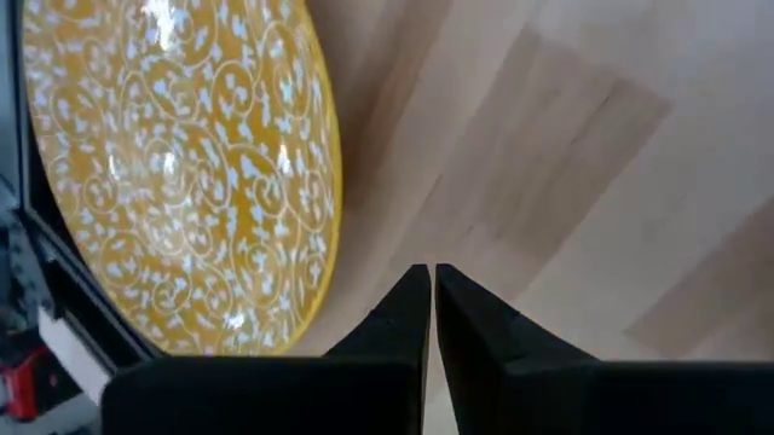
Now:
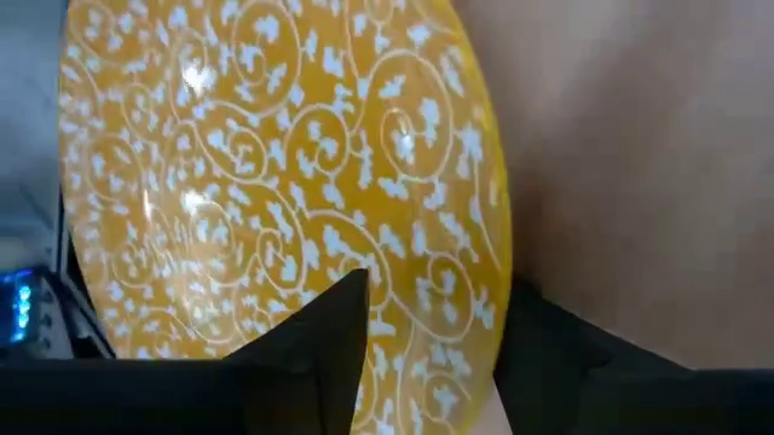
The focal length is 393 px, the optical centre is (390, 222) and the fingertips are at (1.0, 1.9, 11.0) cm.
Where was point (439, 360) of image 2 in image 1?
[313, 246]
